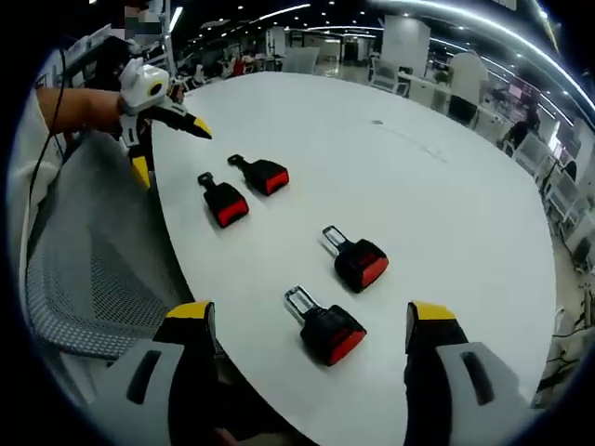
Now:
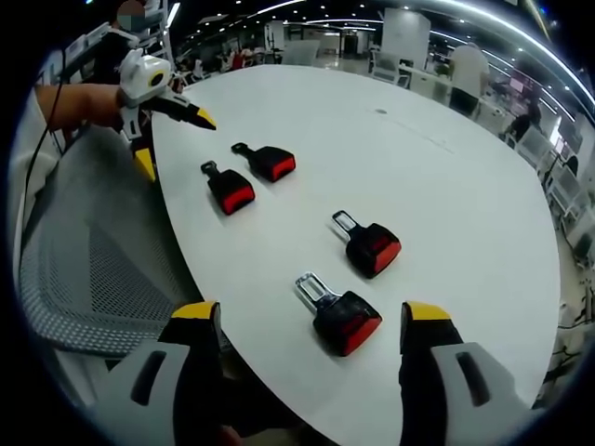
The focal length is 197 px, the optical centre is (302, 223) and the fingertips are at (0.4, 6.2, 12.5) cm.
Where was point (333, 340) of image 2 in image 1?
[319, 351]
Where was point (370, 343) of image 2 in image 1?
[355, 354]
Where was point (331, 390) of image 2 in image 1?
[318, 398]
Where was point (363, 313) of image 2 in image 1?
[348, 326]
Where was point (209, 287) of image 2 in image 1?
[204, 293]
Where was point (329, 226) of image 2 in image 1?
[319, 240]
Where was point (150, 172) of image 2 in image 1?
[145, 180]
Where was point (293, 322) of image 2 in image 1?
[282, 333]
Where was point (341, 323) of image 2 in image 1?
[327, 335]
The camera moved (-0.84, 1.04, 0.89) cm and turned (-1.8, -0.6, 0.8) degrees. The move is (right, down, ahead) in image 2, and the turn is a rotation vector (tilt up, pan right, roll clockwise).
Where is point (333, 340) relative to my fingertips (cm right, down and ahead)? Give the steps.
Match in image 1: (319, 351)
Lens distortion: too large to triangulate
Depth by eye ≈ 15.3 cm
Right of the camera ≈ 2.8 cm
Down from the camera ≈ 10.6 cm
From the fingertips = (right, down, depth) - fingertips = (2.8, 10.6, 15.3) - (0.4, 6.2, 12.5) = (2.4, 4.4, 2.8) cm
Between the fingers? no
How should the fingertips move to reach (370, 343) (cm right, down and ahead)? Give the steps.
Match in image 1: (355, 354)
Lens distortion: too large to triangulate
Depth by eye ≈ 16.1 cm
Right of the camera ≈ 6.8 cm
Down from the camera ≈ 12.0 cm
From the fingertips = (right, down, depth) - fingertips = (6.8, 12.0, 16.1) - (0.4, 6.2, 12.5) = (6.4, 5.8, 3.6) cm
Between the fingers? no
